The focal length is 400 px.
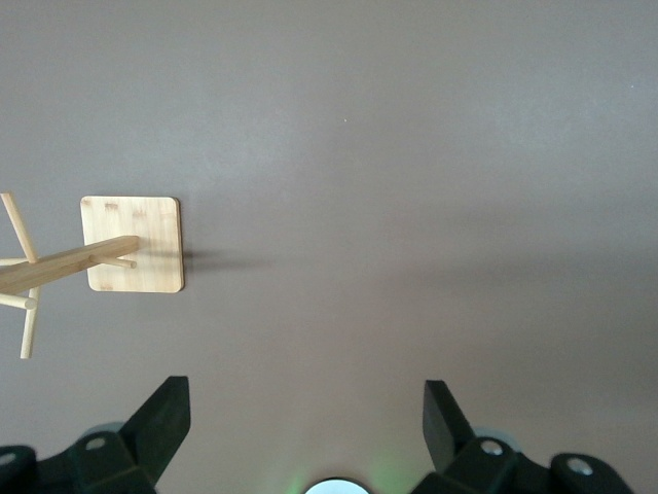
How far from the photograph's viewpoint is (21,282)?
40.6 centimetres

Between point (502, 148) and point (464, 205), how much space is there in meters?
0.103

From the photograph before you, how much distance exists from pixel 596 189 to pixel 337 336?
475 mm

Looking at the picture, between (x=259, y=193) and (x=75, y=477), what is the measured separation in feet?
1.860

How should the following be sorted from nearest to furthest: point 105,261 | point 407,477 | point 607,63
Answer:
point 105,261
point 607,63
point 407,477

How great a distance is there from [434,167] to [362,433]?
0.477m

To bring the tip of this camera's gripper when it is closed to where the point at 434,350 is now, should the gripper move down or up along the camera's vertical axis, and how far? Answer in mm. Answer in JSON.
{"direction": "down", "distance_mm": 106}

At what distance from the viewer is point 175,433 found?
5.46 inches

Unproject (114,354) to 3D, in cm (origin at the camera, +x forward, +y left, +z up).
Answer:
(70.0, 38.5, -18.2)

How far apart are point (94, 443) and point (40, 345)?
76.1 centimetres

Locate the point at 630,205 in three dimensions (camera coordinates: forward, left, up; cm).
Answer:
(62.2, -47.0, 7.3)

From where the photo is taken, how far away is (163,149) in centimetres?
63.3

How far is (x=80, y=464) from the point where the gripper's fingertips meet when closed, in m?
0.085

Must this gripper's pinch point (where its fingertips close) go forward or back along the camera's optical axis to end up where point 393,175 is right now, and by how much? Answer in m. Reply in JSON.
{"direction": "forward", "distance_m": 0.463}

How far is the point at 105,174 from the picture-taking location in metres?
0.644

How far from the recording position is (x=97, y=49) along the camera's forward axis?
23.97 inches

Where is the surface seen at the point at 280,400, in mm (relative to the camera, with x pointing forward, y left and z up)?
(704, 92, -264)

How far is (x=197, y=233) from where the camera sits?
2.151 ft

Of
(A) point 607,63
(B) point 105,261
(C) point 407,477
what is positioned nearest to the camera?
(B) point 105,261

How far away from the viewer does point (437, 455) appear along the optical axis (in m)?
0.128

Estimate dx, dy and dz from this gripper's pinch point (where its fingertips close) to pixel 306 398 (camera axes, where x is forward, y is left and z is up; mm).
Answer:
(537, 34, -197)

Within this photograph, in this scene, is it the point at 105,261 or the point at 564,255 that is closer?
the point at 105,261

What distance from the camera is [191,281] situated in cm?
67.1

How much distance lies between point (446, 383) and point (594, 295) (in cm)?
28.3

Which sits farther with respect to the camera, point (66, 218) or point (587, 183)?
point (66, 218)

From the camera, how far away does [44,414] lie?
28.60 inches
